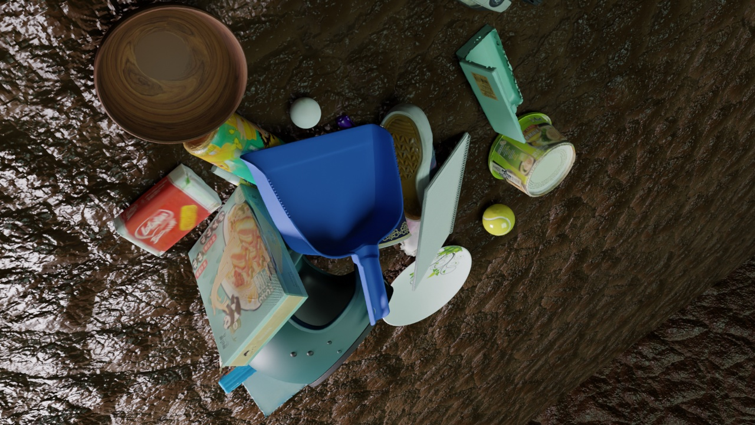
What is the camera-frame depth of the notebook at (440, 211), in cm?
95.6
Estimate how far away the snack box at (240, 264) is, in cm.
71.0
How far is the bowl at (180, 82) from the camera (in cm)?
55.9
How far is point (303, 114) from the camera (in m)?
0.685
